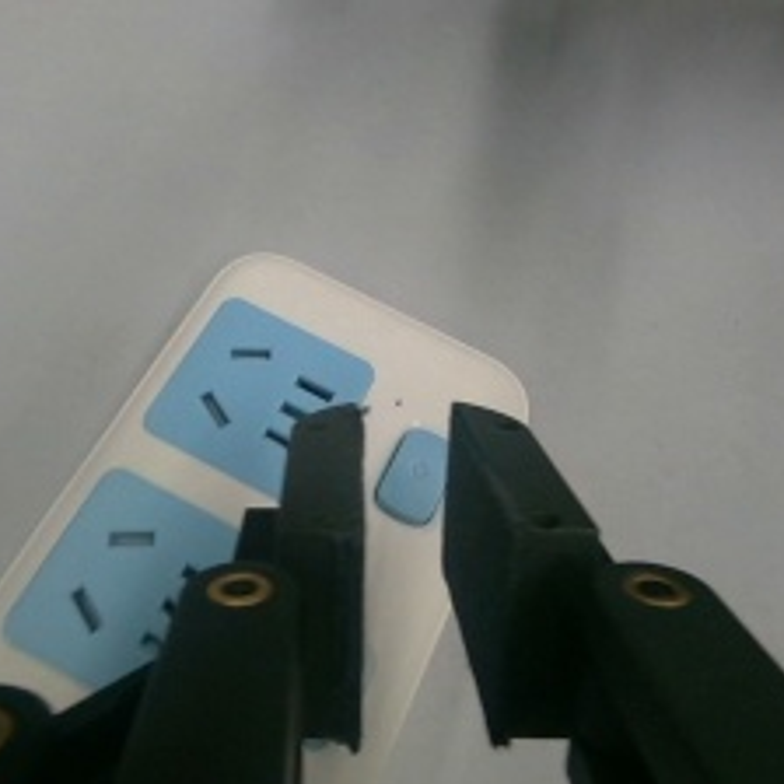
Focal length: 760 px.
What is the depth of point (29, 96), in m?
0.205
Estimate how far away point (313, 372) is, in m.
0.147
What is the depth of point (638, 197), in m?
0.216
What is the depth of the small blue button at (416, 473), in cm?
15.2
